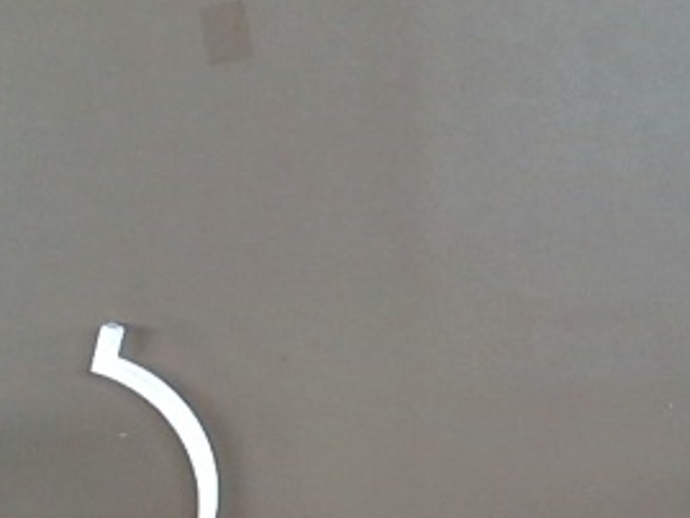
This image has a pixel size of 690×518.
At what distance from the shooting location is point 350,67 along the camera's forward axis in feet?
1.780

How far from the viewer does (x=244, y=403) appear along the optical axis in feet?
1.800

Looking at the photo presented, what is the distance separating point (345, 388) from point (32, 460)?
181mm

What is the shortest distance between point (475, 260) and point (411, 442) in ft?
0.350

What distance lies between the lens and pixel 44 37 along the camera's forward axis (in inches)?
21.36

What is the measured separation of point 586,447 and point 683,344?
7.8 centimetres

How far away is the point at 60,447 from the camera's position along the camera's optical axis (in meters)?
0.550

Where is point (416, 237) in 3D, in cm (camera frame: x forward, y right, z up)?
(54.5, 3.9, 1.0)

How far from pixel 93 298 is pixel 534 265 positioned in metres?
0.241

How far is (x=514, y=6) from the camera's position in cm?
54.1

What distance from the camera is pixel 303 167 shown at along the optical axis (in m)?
0.544

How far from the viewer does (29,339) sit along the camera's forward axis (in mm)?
548

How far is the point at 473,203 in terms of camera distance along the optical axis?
1.787ft

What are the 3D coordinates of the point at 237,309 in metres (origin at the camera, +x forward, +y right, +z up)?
(0.547, -0.059, -0.028)

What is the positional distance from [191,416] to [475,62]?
0.242 metres

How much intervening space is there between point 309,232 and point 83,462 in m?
0.181

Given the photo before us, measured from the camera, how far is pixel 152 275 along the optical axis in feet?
1.793

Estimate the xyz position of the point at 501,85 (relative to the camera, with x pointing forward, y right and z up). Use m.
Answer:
(0.543, 0.082, 0.089)
